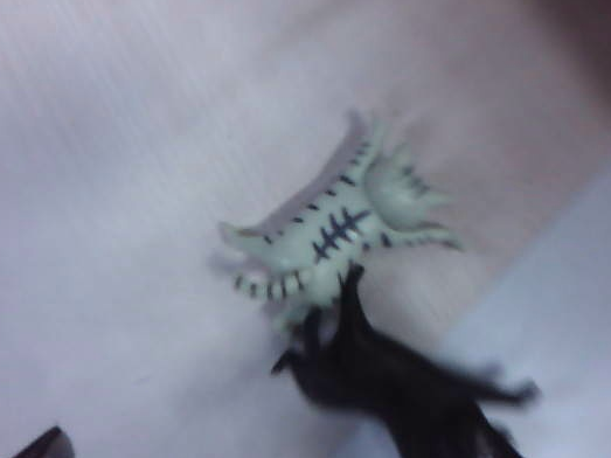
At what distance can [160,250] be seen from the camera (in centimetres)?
14.7

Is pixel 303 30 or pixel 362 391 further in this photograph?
pixel 303 30

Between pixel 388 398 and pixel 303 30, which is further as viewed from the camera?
pixel 303 30

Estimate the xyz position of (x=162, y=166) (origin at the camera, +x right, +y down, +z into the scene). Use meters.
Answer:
(-0.040, -0.017, 0.150)

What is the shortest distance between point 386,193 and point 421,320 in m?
0.04

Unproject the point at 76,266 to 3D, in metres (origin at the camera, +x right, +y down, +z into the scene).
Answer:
(-0.062, 0.010, 0.148)

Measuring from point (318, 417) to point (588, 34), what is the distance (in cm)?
12.9

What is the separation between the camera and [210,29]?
6.10 inches

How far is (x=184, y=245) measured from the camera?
0.482 feet

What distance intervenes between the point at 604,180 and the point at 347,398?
0.295 feet

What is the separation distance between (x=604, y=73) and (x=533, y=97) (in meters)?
0.02

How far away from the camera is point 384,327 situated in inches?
5.54

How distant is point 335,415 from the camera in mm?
139

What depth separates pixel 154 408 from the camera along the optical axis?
142mm

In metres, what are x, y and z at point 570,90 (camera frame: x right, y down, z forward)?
(0.073, -0.038, 0.145)

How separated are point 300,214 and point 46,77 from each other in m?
0.09

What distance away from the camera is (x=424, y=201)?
0.464 feet

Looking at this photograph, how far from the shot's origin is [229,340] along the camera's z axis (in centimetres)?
14.3

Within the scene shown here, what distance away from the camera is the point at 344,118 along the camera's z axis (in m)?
0.15

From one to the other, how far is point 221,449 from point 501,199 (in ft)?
0.33
